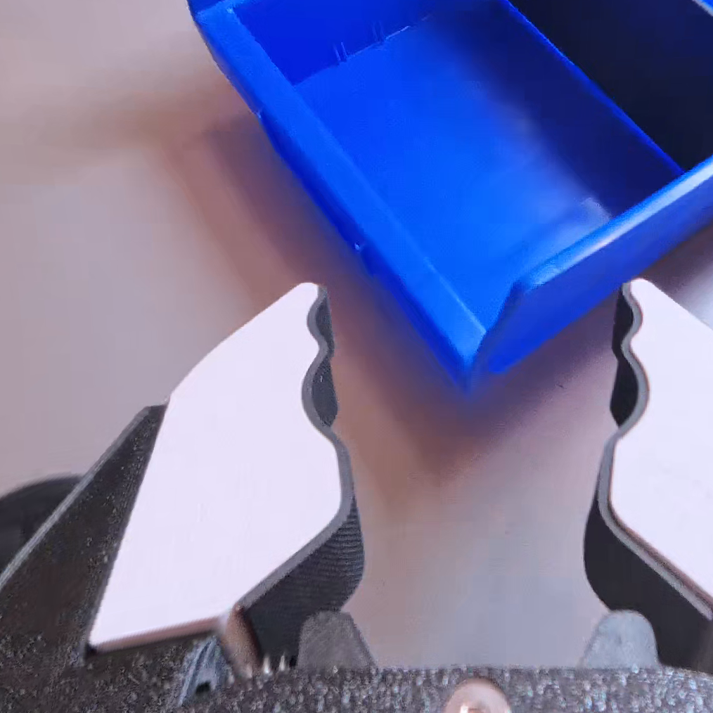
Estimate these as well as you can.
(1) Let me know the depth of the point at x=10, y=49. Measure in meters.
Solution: 0.345
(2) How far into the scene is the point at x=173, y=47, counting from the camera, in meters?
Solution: 0.325
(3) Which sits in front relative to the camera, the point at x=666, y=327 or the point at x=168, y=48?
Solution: point at x=666, y=327
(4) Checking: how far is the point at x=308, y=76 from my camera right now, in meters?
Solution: 0.291
